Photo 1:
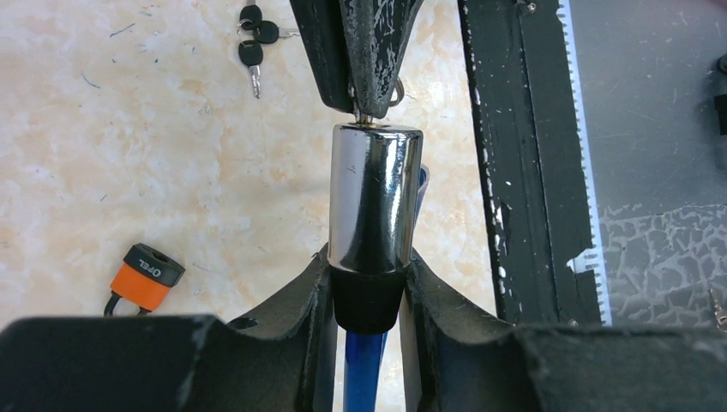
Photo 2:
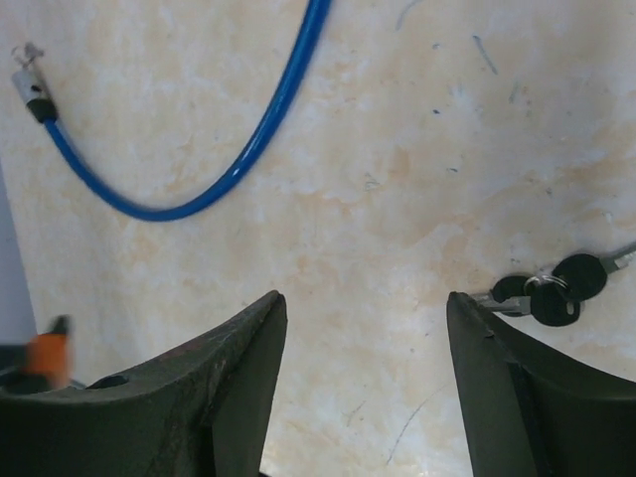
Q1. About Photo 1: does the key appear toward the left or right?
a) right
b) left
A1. b

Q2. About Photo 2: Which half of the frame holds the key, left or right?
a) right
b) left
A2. a

